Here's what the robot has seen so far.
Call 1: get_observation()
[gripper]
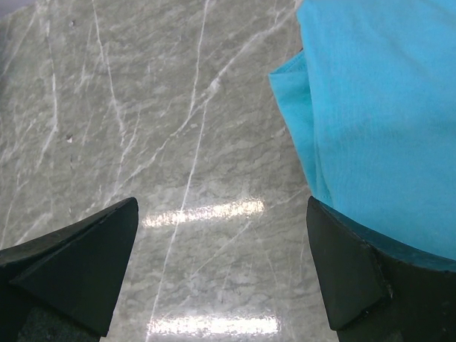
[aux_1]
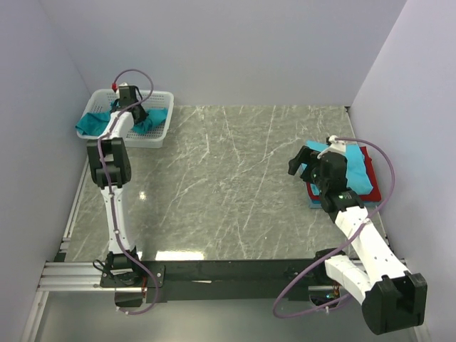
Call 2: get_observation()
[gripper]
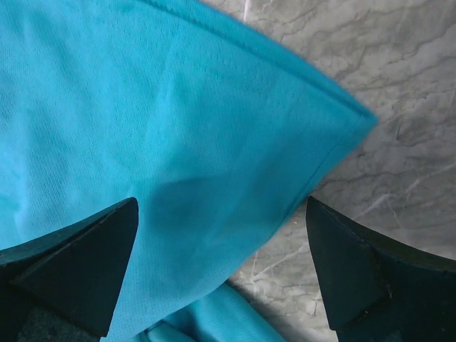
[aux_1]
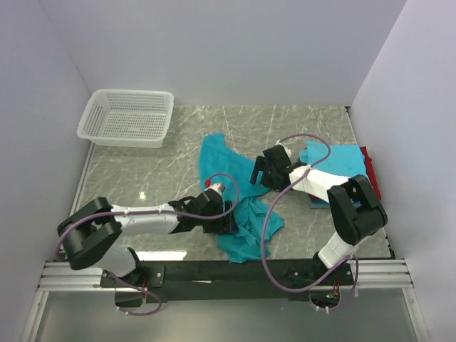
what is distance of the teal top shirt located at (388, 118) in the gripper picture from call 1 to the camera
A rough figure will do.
19 centimetres
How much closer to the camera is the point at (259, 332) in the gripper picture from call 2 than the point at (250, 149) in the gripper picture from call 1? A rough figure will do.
15 centimetres
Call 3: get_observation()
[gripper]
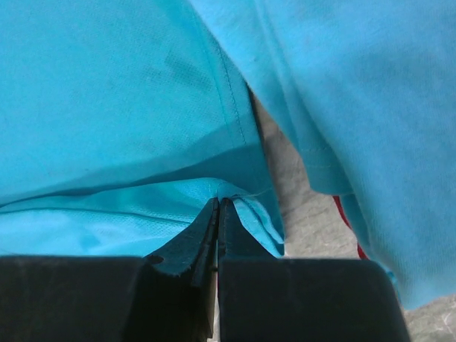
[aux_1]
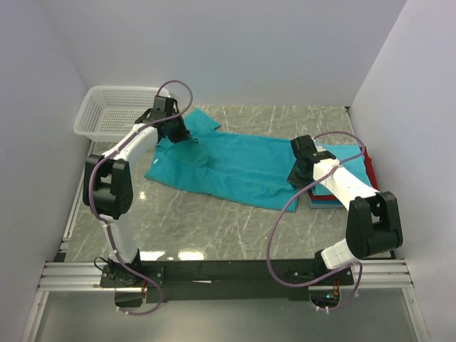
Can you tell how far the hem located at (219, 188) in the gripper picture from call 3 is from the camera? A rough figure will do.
20 centimetres
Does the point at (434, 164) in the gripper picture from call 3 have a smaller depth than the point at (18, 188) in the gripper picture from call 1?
yes
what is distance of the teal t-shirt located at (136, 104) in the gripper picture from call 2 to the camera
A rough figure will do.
16 centimetres
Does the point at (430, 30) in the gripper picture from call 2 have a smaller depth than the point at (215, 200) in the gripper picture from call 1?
yes
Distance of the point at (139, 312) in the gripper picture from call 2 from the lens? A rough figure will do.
16 centimetres
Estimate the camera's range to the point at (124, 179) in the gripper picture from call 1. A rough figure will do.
38 centimetres
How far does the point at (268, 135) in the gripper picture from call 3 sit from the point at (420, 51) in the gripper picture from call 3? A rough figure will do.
12 centimetres
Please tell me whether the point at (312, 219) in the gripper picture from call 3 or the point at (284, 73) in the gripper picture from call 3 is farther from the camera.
the point at (312, 219) in the gripper picture from call 3
